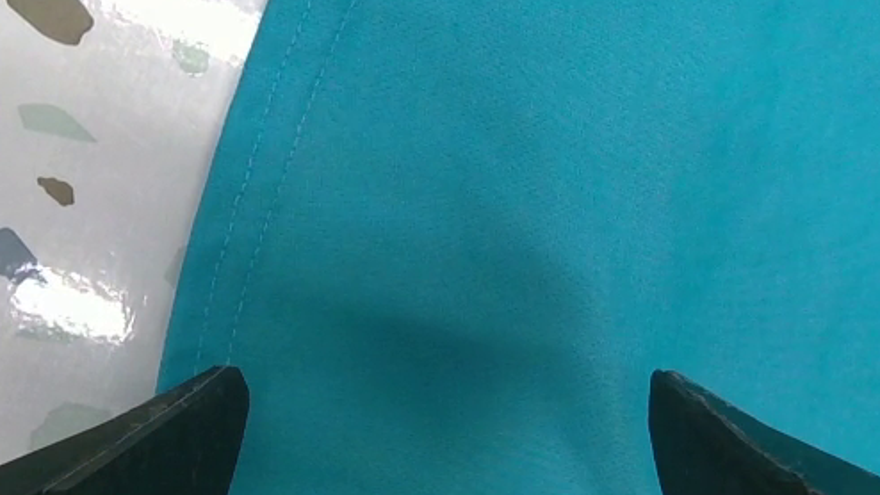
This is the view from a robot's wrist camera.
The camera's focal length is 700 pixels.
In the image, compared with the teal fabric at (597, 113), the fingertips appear lower.
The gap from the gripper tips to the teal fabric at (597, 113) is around 8.1 centimetres.
